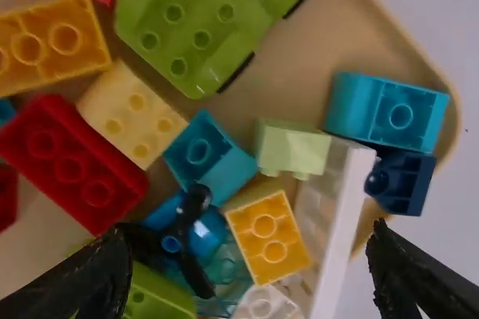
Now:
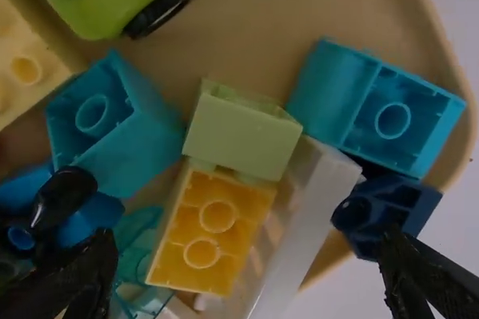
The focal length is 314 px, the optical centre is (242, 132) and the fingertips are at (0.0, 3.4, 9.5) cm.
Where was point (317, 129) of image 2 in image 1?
[351, 130]
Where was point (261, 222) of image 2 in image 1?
[316, 205]
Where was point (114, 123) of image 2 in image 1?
[219, 155]
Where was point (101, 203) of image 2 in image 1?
[211, 214]
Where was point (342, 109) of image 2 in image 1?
[365, 114]
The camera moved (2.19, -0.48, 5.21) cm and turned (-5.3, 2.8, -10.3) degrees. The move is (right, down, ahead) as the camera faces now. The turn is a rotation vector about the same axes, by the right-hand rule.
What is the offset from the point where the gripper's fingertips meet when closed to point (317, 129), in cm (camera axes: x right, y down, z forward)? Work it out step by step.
Same point in image 1: (351, 130)
Lens distortion: small, but there's too little parallax to triangulate reliably
Depth by eye ~ 10.9 cm
Right of the camera = (x - centre x) * depth / focal length = (317 - 242) * 10.9 / 314 = 2.6 cm
Down from the camera = (y - centre y) * depth / focal length = (129 - 132) * 10.9 / 314 = -0.1 cm
Offset = (right, down, depth) - fingertips = (2.6, -0.1, 10.9) - (0.0, 3.4, 9.5) = (2.6, -3.5, 1.4) cm
Would the fingertips close on that exact spot? no
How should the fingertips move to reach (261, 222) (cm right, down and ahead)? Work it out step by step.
Same point in image 1: (316, 205)
Lens distortion: small
Corrected for the turn = (316, 205) rotated by (5.3, -2.8, 10.3) degrees = (288, 185)
Shift in y = 185 - 222 = -37 px
Pixels from centre = 185 - 132 = 53 px
Depth = (focal length * move down - pixels from centre * move ahead) / shift = (314 * (-0.48) - 53 * 5.21) / (-37) = (-150.72 - 276.13) / (-37) = -426.85 / (-37) = 11.5 cm
Right of the camera = (x - centre x) * depth / focal length = (261 - 242) * 11.5 / 314 = 0.7 cm
Down from the camera = (y - centre y) * depth / focal length = (222 - 132) * 11.5 / 314 = 3.3 cm
Offset = (right, down, depth) - fingertips = (0.7, 3.3, 11.5) - (0.0, 3.4, 9.5) = (0.7, -0.1, 2.0) cm
Would the fingertips close on that exact spot? no
